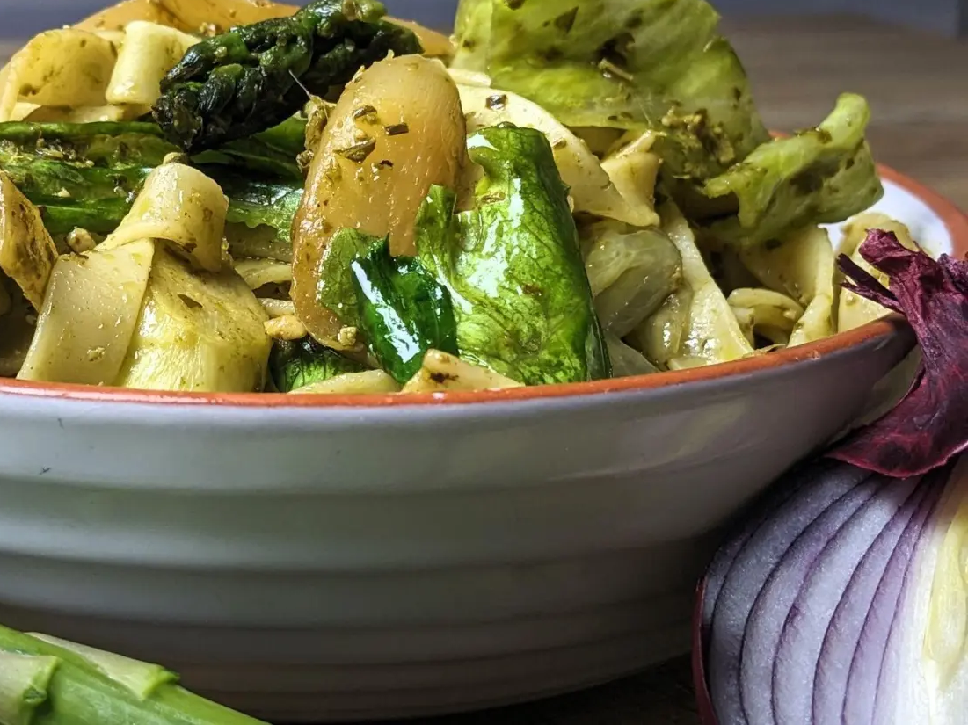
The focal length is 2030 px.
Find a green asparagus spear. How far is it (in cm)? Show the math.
Pixel: (273, 68)
Edge pixels: (156, 119), (386, 20)
Apparent size = sqrt((386 - 156)^2 + (119 - 20)^2) = 250 px
Actual size: about 3.7 cm
Distance = focal length * actual size / apparent size = 2030 * 3.7 / 250 = 30.0 cm
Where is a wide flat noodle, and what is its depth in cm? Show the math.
Pixel: (198, 333)
Edge pixels: (138, 324), (269, 343)
Apparent size = sqrt((269 - 138)^2 + (343 - 324)^2) = 132 px
Actual size: about 1.8 cm
Distance = focal length * actual size / apparent size = 2030 * 1.8 / 132 = 27.7 cm
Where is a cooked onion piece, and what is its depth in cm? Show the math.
Pixel: (374, 168)
Edge pixels: (299, 315), (433, 61)
Apparent size = sqrt((433 - 299)^2 + (315 - 61)^2) = 287 px
Actual size: about 3.9 cm
Distance = focal length * actual size / apparent size = 2030 * 3.9 / 287 = 27.6 cm
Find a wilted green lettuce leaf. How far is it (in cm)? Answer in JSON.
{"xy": [121, 167], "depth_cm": 30.0}
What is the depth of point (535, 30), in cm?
31.7
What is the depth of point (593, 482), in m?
0.243
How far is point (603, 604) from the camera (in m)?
0.259
